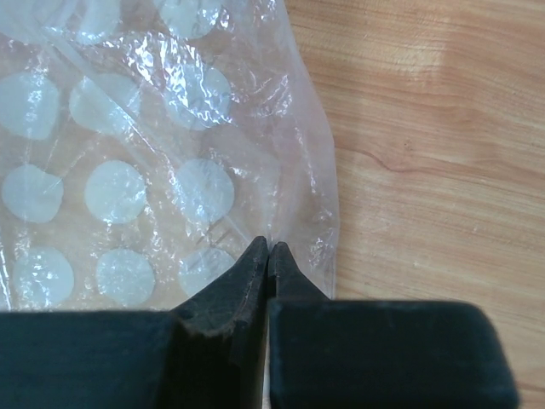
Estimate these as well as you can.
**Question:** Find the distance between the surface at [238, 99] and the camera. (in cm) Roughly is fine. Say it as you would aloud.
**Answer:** Sixteen centimetres

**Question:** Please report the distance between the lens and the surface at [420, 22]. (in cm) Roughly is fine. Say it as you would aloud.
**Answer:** Fourteen centimetres

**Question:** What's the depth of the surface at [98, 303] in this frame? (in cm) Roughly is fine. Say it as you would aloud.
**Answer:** Eighteen centimetres

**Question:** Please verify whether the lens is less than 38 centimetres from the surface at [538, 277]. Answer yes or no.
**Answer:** Yes

